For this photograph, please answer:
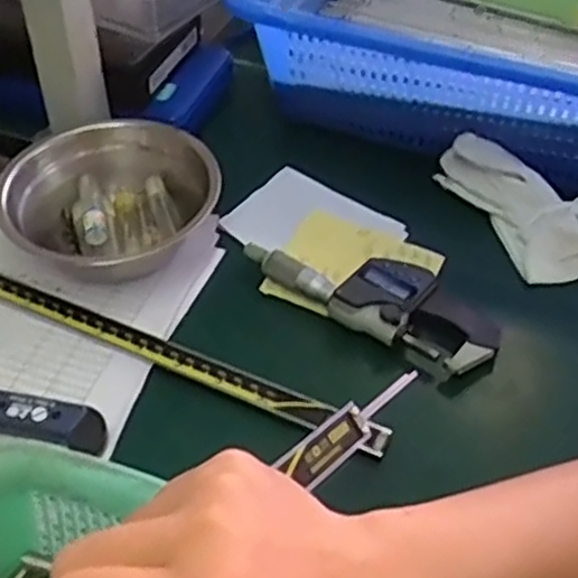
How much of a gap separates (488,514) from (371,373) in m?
0.17

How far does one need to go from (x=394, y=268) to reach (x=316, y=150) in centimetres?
13.9

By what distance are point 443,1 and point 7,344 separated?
16.67 inches

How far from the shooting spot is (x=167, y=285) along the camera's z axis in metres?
0.49

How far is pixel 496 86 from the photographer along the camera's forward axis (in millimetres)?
481

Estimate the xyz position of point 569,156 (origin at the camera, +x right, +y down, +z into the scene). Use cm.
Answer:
(18.5, -8.7, 51.7)

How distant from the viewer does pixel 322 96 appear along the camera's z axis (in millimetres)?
559

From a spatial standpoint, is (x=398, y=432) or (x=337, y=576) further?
(x=398, y=432)

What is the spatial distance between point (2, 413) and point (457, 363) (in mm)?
239

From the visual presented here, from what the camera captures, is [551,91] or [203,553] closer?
[203,553]

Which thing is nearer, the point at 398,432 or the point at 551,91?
the point at 398,432

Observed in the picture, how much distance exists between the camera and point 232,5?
0.51m

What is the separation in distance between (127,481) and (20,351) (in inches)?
6.48

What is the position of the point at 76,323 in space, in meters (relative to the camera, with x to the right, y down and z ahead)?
(-0.121, 0.019, 0.466)

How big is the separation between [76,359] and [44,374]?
19 mm

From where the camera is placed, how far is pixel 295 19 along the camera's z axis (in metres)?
0.50

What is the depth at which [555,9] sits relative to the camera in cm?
58.7

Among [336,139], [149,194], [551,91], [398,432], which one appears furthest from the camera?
[336,139]

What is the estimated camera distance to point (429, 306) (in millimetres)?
461

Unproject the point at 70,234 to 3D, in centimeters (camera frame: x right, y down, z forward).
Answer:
(-13.9, -3.5, 51.5)

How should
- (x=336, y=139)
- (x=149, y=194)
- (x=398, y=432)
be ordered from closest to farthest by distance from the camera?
(x=398, y=432), (x=149, y=194), (x=336, y=139)

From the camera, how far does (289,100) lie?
0.58 meters

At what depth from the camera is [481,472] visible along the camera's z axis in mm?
442
